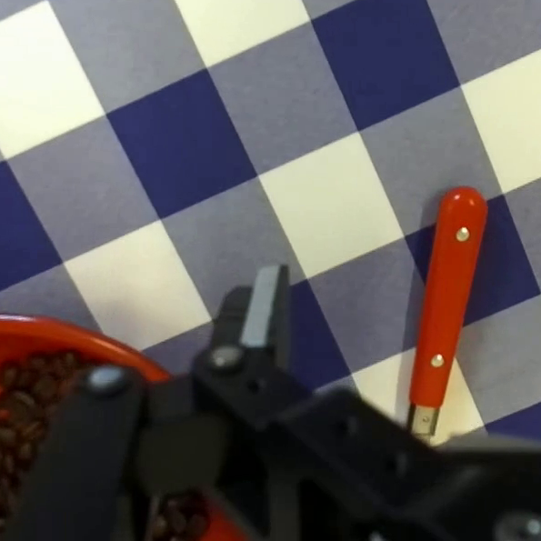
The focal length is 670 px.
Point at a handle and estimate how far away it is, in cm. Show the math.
Pixel: (462, 215)
Edge pixels: (429, 408), (466, 187)
Apparent size = √((466 − 429)² + (408 − 187)²) = 224 px
True size ≈ 8.8 cm
Distance = focal length × true size ÷ apparent size = 670 × 8.8 ÷ 224 = 26.3 cm
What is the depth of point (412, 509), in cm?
7.7
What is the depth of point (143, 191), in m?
0.251
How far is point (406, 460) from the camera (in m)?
0.084
